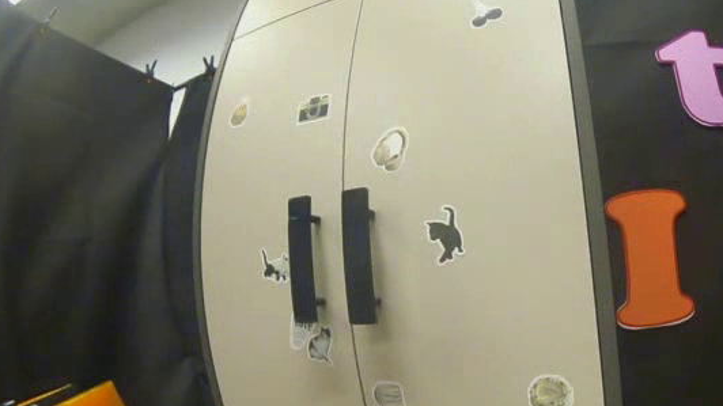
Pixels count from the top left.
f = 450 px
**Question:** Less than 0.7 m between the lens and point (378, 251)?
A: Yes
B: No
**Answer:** A

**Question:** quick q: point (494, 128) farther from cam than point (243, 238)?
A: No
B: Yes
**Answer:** A

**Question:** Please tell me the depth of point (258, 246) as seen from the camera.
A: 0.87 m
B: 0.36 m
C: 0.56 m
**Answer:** C

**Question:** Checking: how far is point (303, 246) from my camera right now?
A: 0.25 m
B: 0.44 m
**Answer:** B

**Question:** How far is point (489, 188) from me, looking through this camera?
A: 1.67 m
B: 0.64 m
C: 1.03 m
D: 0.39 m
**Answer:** D

